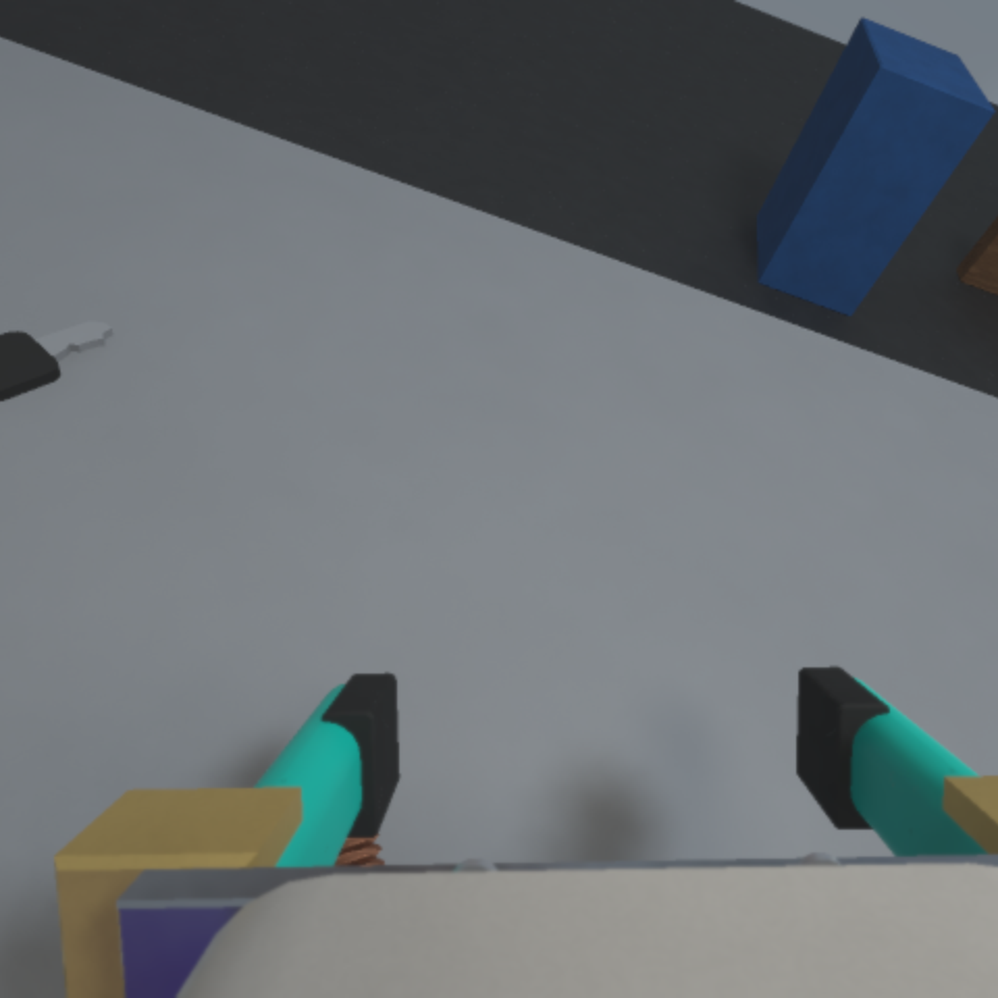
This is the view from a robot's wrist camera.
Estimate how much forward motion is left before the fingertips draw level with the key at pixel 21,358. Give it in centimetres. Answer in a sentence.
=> Measured along the approach axis, the fingertips are short of the key at pixel 21,358 by 7.5 cm.
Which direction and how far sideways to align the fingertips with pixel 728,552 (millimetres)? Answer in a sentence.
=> Compared with the fingertips, pixel 728,552 sits off to the side by 49 mm right.
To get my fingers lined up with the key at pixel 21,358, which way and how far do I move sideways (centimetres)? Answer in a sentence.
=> To line the gripper up with the key at pixel 21,358, it needs to move 15.4 cm left.
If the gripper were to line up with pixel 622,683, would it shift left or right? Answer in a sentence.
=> To grasp pixel 622,683, the jaws have to slide right.
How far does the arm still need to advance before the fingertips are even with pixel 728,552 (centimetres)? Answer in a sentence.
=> The fingertips would come level with pixel 728,552 after a forward move of 9.8 cm.
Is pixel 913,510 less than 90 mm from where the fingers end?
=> No.
